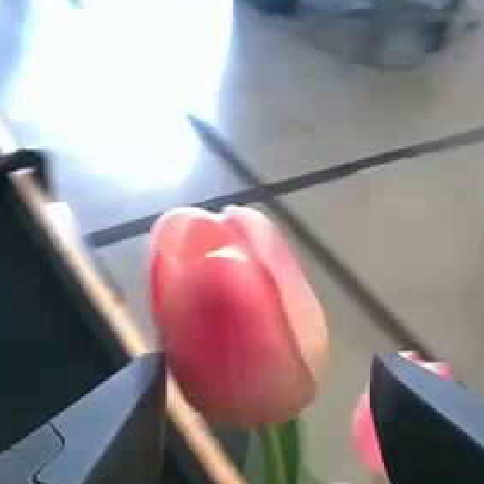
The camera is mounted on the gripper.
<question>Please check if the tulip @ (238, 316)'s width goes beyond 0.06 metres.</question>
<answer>no</answer>
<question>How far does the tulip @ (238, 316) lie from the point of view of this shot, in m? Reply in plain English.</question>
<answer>Along the camera's viewing axis, the tulip @ (238, 316) is 0.101 metres out.</answer>
